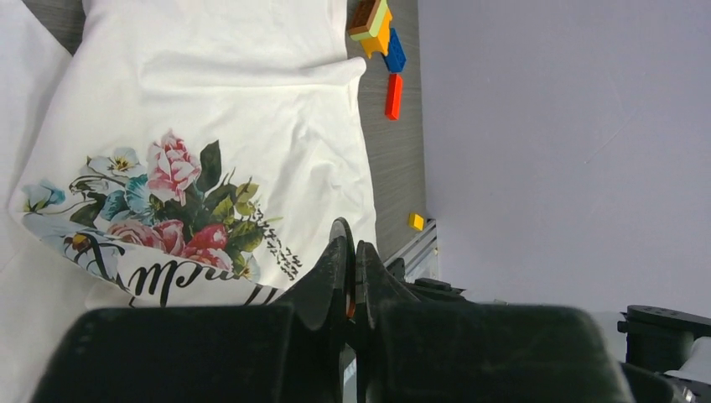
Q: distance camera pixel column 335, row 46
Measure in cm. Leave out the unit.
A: 47.7
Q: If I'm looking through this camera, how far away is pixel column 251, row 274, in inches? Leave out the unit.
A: 14.3
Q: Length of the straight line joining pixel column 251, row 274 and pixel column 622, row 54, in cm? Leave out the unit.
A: 68.7
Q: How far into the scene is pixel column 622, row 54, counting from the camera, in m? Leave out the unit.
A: 0.606
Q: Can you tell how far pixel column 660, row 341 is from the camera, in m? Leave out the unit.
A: 0.392
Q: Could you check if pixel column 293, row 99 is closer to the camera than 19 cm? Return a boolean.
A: false
